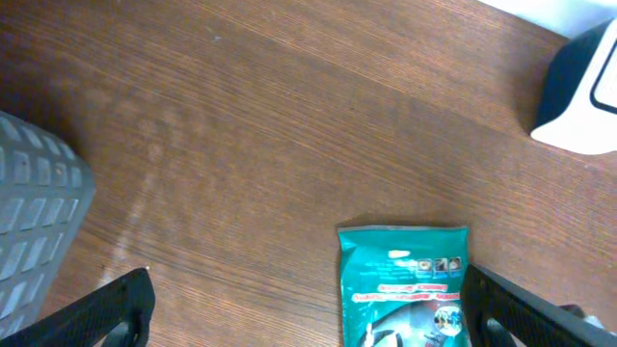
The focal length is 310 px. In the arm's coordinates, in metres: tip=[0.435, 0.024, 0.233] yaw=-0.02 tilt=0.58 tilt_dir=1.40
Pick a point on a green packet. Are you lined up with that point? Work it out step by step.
Green packet: pixel (403, 261)
Spot straight below the gripper: (285, 232)
Error right in the picture ≈ 0.124 m
Error up in the picture ≈ -0.030 m
Picture right, in the arm's axes = (cos(yaw), sin(yaw)) = (cos(-0.02), sin(-0.02)) = (1.000, -0.020)
Picture up, in the arm's axes = (-sin(yaw), cos(yaw)) = (0.020, 1.000)
Move = error right × picture right + error up × picture up = 0.124 × (1.000, -0.020) + (-0.030) × (0.020, 1.000) = (0.123, -0.032) m
Goal = tip + move = (0.435, 0.024) + (0.123, -0.032) = (0.558, -0.008) m
Length of the move = √(0.123² + (-0.032)²) = 0.127 m
Lined up (within 0.02 m)? 0.127 ≥ 0.02, so no
